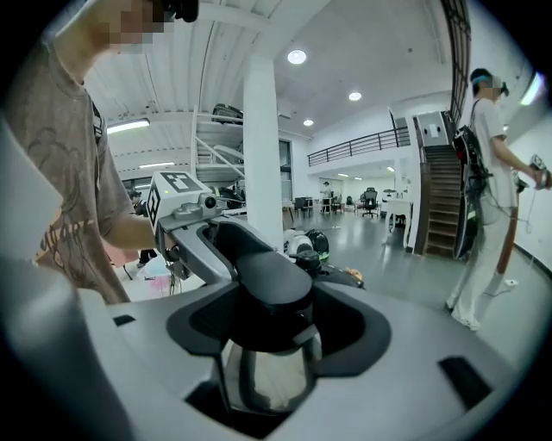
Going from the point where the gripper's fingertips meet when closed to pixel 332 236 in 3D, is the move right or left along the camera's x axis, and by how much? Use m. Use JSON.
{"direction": "right", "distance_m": 1.180}

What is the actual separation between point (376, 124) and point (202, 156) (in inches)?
271.37

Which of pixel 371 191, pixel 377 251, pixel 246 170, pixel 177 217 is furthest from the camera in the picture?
pixel 371 191

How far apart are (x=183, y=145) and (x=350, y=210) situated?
7082 millimetres

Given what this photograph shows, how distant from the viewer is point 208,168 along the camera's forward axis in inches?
42.54

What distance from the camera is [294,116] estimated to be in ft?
18.438

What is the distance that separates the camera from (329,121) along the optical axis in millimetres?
5658

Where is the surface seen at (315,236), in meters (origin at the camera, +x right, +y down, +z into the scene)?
(0.473, 0.222, 1.509)

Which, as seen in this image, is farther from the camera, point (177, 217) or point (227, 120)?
point (227, 120)

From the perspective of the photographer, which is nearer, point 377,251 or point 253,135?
point 253,135

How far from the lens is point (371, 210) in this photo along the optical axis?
185.19 inches

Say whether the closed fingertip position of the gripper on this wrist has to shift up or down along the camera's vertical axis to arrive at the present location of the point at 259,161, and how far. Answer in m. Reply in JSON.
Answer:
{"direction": "up", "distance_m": 0.507}

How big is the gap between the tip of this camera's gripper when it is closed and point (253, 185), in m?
0.960

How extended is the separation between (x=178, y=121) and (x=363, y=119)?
280.89 inches

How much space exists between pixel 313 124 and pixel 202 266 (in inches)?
324.83

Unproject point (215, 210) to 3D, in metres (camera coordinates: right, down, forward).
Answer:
(-0.094, -0.011, 0.191)

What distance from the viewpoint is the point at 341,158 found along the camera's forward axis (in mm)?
5724

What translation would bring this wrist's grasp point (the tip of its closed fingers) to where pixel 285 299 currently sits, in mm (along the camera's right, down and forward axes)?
(13, 2, -28)

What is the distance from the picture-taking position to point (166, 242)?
138 mm

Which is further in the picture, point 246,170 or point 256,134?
point 246,170

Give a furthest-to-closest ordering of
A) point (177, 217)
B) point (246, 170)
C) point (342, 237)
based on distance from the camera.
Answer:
point (342, 237) → point (246, 170) → point (177, 217)

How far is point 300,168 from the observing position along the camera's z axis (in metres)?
7.109

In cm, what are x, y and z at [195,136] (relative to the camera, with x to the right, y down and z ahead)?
(-68.0, -69.1, 89.0)

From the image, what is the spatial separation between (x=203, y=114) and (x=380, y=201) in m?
5.939

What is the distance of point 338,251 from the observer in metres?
1.849

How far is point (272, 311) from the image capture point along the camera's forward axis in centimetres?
7.3

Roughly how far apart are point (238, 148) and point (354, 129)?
638.0 cm
